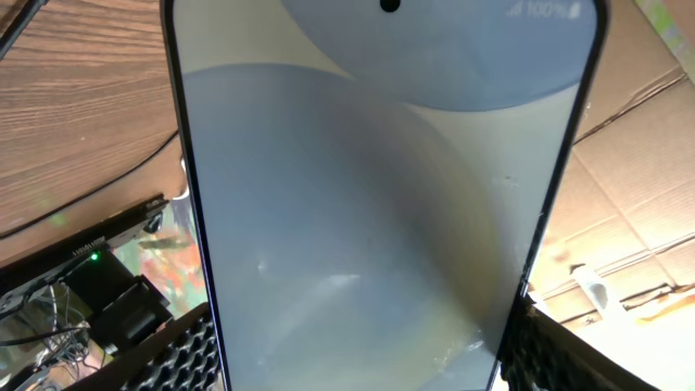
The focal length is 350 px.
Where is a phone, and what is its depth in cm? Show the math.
Pixel: (380, 113)
Opposite edges: (191, 195), (554, 195)
Span in pixels = 554 - 191 = 363 px
Physical span: about 7.5 cm
Distance = focal length * physical span / span in pixels = 350 * 7.5 / 363 = 7.2 cm
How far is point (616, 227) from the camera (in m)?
0.777
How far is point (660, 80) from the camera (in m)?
0.658
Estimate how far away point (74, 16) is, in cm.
19.0
